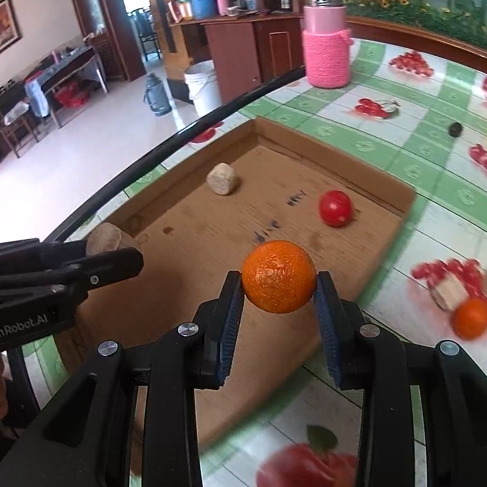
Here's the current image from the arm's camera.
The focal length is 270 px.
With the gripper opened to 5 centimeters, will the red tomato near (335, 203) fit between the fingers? yep
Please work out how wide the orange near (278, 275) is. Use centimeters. 3.1 centimeters
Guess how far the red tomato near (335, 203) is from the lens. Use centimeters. 21.8 centimeters
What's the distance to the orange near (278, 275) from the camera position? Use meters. 0.106 meters
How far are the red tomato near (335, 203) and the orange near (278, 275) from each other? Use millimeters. 126 millimeters
